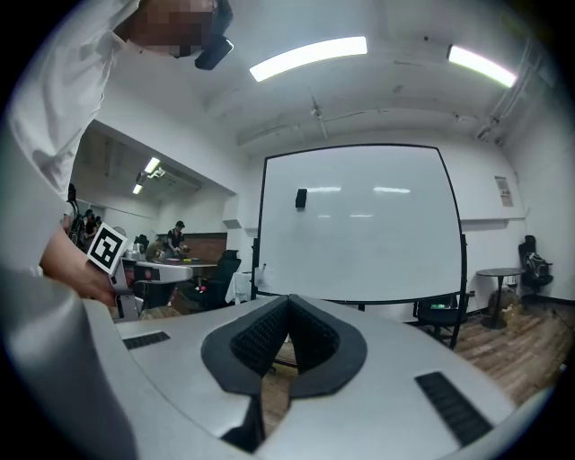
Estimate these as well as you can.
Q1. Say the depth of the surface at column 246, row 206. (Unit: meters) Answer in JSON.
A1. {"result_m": 2.69}

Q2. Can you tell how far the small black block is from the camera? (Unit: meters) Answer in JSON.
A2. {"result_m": 0.74}

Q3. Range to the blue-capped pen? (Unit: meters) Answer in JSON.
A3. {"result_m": null}

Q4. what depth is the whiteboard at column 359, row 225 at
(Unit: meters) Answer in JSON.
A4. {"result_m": 0.64}

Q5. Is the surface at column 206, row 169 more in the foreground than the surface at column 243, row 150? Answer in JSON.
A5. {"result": true}

